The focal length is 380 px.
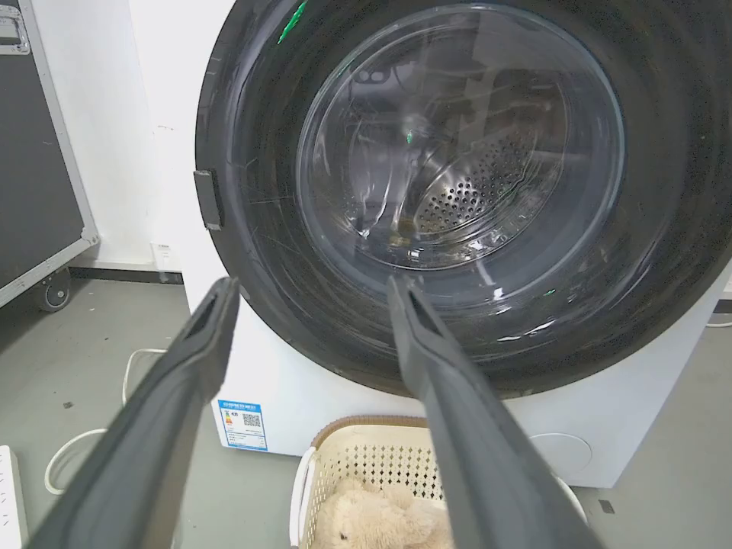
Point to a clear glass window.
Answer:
[459, 137]

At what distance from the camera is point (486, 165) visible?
15.77 inches

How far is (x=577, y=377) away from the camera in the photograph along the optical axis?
0.42 metres

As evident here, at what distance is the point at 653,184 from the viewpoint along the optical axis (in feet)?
1.11

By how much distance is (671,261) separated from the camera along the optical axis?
35.2 cm

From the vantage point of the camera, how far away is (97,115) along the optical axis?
89.2 centimetres

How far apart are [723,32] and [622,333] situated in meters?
0.26

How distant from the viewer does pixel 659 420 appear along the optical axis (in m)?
0.73

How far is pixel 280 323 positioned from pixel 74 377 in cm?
68.0

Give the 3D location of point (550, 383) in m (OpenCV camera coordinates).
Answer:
(0.195, 0.117, 0.422)

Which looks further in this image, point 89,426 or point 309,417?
point 89,426

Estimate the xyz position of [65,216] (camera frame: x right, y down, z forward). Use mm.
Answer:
(-834, -159, 936)

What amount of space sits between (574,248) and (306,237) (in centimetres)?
28.1

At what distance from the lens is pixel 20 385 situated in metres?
0.74

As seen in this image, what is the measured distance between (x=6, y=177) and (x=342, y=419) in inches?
36.95

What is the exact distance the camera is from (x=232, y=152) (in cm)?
34.2

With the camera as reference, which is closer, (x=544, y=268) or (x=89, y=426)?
(x=544, y=268)

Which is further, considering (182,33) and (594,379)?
(594,379)
